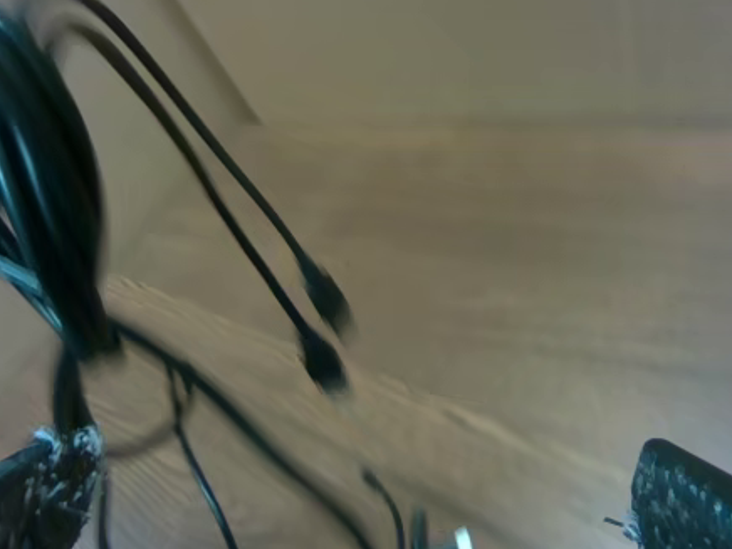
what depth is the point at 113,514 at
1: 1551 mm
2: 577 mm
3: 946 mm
2

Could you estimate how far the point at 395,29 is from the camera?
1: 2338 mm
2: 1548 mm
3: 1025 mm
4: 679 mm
4

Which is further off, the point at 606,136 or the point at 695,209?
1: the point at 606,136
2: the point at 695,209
1

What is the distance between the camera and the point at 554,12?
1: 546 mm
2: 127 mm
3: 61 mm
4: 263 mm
1

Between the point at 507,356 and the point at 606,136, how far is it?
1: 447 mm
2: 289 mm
2

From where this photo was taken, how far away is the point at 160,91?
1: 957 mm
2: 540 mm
1

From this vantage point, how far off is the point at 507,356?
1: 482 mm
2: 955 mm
1

